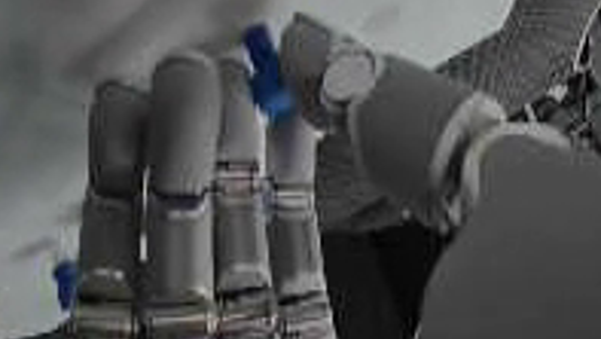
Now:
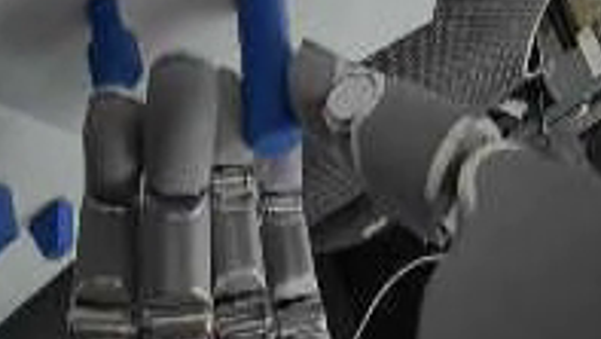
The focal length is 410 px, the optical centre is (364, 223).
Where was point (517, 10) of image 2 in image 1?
[573, 13]
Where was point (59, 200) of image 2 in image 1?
hidden
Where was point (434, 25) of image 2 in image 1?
[501, 31]
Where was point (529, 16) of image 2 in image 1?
[583, 17]
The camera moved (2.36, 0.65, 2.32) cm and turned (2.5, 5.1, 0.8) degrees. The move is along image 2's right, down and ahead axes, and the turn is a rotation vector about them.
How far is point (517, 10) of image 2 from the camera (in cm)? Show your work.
Same point in image 1: (573, 13)
Lens distortion: too large to triangulate
Estimated depth ≈ 29.2 cm
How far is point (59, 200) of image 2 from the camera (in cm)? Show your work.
Same point in image 1: hidden, so can't triangulate
Estimated depth ≈ 14.4 cm
